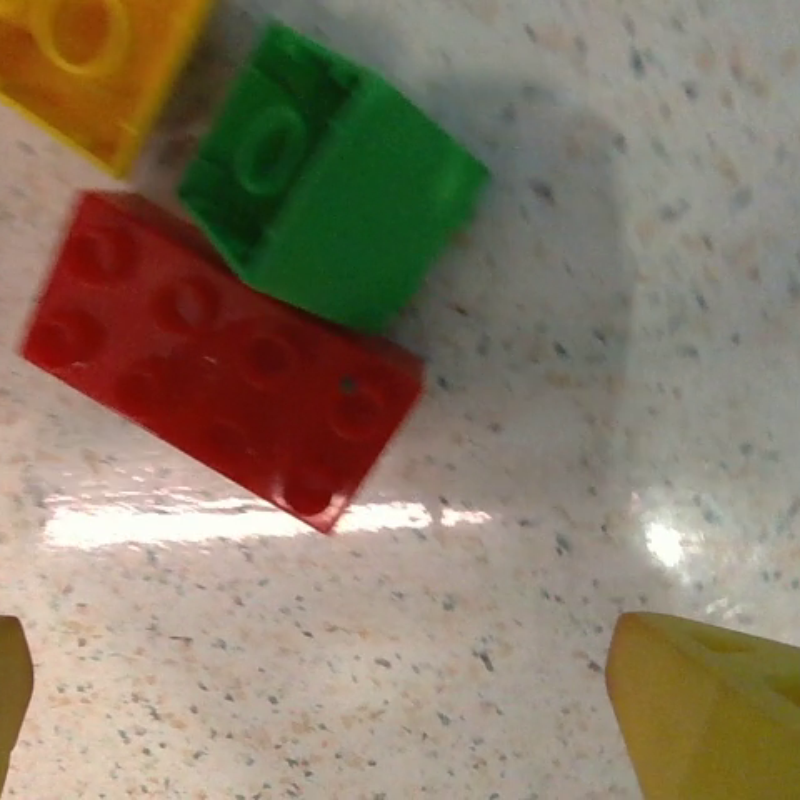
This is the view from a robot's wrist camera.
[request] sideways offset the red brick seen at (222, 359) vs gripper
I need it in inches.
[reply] About 0.6 in left.
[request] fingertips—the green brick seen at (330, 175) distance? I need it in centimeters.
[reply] About 6.6 cm from the green brick seen at (330, 175).
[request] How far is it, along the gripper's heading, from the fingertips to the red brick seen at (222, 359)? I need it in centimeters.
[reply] 2.9 cm from the fingertips.
